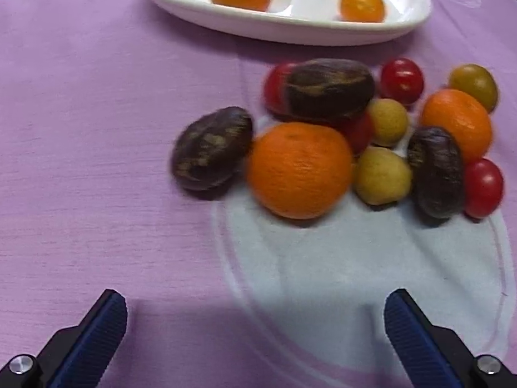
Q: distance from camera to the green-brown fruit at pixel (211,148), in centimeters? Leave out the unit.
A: 13.2
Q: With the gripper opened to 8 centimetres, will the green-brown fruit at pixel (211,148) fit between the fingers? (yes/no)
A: yes
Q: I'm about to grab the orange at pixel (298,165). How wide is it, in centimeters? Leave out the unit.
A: 4.3
